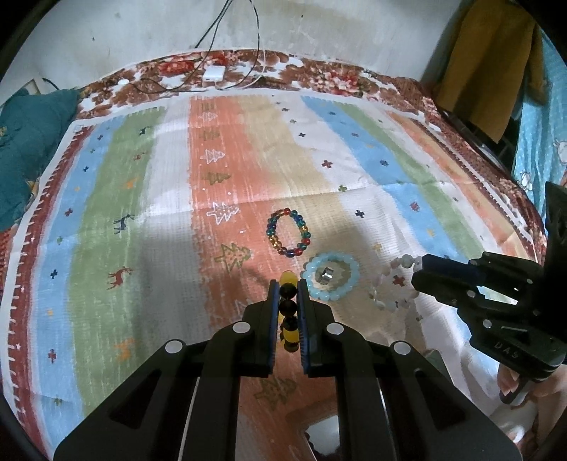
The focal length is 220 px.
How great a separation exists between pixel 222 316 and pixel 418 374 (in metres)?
0.19

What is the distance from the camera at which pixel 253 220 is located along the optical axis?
27.6cm

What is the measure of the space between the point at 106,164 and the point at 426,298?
0.58 meters

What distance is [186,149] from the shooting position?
0.34m

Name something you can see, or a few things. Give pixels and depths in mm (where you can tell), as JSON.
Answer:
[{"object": "striped cloth", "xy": [159, 212], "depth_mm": 255}, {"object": "white charger", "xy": [214, 73], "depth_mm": 569}, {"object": "light blue bracelet", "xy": [331, 278]}, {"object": "multi-colour bead bracelet", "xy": [289, 232]}, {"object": "white bracelet", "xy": [386, 304]}]

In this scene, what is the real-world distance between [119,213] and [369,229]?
14.33 inches

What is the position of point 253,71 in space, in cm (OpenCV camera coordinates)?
(-12.0, -58.1, 61.1)

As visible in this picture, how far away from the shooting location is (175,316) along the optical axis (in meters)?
0.19

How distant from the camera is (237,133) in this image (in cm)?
39.0

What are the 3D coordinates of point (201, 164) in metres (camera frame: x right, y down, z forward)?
(-0.139, -0.114, 0.322)

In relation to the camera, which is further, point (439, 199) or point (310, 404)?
point (439, 199)

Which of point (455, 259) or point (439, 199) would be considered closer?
point (455, 259)

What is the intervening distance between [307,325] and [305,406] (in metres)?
0.15

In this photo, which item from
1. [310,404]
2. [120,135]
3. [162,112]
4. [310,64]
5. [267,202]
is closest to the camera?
[310,404]

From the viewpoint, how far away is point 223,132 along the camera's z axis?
38.7 centimetres

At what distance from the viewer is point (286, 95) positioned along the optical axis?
552mm

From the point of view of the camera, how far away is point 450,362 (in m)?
0.19

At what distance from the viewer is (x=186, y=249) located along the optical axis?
0.768 feet
